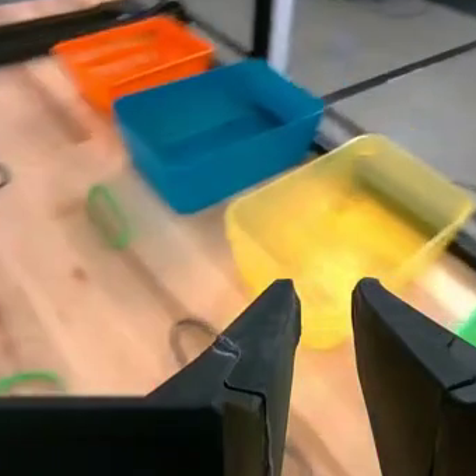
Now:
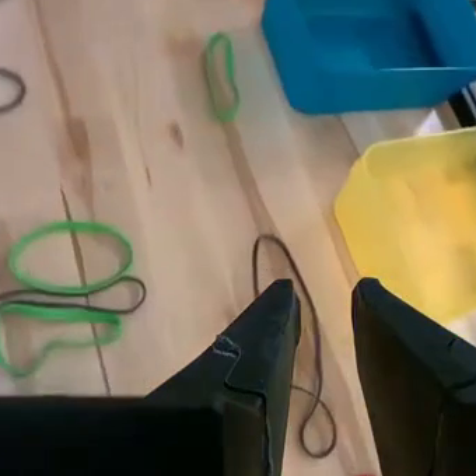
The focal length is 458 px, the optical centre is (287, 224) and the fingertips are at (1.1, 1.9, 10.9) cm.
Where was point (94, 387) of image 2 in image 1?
out of view
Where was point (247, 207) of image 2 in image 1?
[158, 306]
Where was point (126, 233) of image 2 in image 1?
[53, 370]
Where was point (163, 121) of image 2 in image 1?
[65, 269]
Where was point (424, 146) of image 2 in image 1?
[288, 189]
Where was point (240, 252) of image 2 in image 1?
[160, 343]
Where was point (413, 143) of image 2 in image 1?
[274, 190]
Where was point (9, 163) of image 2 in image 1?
out of view
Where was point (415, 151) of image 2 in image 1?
[283, 197]
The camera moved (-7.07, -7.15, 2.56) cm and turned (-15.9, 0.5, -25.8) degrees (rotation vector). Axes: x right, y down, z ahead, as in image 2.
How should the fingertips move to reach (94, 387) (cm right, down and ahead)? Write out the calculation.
In image 1: out of view, so can't triangulate
Depth by eye ≈ 25.6 cm
Right of the camera = (x − centre x) × depth / focal length = (94 − 287) × 25.6 / 458 = -10.8 cm
Down from the camera = (y − centre y) × depth / focal length = (387 − 224) × 25.6 / 458 = 9.1 cm
Offset = (right, down, depth) − fingertips = (-10.8, 9.1, 25.6) − (1.1, 1.9, 10.9) = (-11.9, 7.2, 14.7) cm
Between the fingers? no
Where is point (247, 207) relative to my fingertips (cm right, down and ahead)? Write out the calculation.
In image 1: (158, 306)
Lens distortion: small
Without the rotation = (158, 306) rotated by (15.9, -0.5, 25.8) degrees = (158, 116)
Disparity in y = 116 − 207 = -91 px
Pixels from centre = 116 − 224 = -108 px
Depth = (focal length × move down − pixels from centre × move ahead) / disparity = (458 × (-7.15) − (-108) × 2.56) / (-91) = (-3274.7 − (-276.48)) / (-91) = -2998.22 / (-91) = 32.9 cm
Right of the camera = (x − centre x) × depth / focal length = (247 − 287) × 32.9 / 458 = -2.9 cm
Down from the camera = (y − centre y) × depth / focal length = (207 − 224) × 32.9 / 458 = -1.2 cm
Offset = (right, down, depth) − fingertips = (-2.9, -1.2, 32.9) − (1.1, 1.9, 10.9) = (-4.0, -3.1, 22.0) cm
Between the fingers? no
